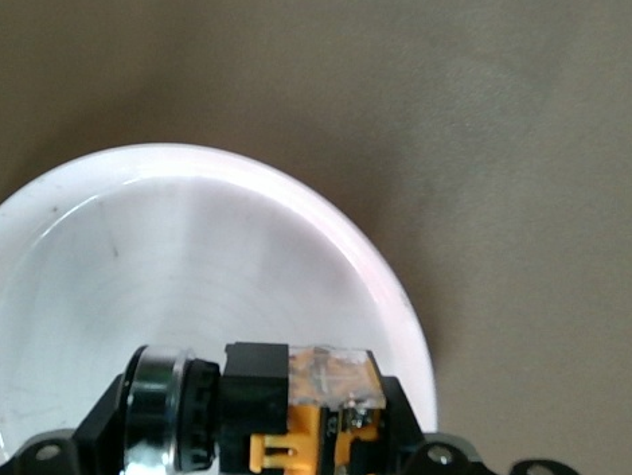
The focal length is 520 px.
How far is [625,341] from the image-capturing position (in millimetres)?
186

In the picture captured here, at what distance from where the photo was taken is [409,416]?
132 mm

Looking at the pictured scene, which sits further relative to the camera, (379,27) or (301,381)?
(379,27)

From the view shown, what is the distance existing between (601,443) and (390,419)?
106 millimetres

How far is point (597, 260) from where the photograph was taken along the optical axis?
0.184m

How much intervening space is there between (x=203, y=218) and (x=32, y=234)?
0.066 m

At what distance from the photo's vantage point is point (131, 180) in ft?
0.617

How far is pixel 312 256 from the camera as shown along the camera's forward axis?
0.617ft

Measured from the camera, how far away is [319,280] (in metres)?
0.189

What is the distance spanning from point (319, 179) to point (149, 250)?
0.069 metres

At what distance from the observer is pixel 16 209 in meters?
0.182

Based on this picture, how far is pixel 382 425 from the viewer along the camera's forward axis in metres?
0.135

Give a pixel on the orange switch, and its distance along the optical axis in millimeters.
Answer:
[291,425], 128 millimeters

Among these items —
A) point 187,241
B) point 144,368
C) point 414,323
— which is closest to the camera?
point 144,368

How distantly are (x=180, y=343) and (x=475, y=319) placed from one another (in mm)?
109

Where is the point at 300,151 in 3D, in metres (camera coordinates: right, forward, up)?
(-0.006, 0.188, 0.031)

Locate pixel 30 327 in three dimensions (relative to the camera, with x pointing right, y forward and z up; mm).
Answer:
(-111, 199, -35)

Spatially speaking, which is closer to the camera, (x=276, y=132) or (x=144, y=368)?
(x=144, y=368)
